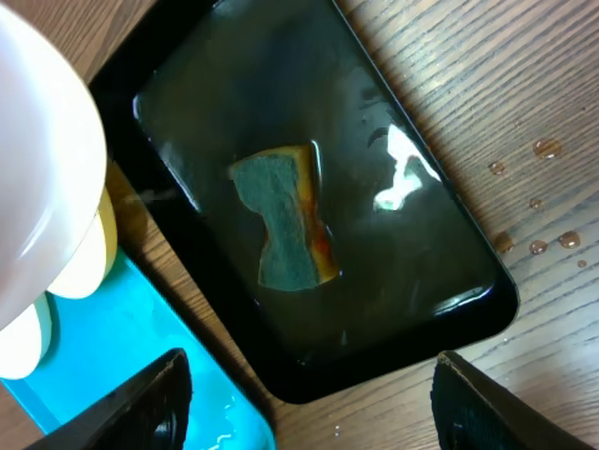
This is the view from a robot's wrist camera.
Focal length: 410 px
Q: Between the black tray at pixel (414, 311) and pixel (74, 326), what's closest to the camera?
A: The black tray at pixel (414, 311).
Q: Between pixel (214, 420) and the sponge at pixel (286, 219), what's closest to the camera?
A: The sponge at pixel (286, 219).
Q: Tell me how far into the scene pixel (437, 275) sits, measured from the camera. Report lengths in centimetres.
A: 26 cm.
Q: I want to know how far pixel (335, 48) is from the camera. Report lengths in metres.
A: 0.25 m.
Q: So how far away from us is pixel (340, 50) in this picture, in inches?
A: 10 in.
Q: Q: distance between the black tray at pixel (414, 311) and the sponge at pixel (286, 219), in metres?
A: 0.11 m.
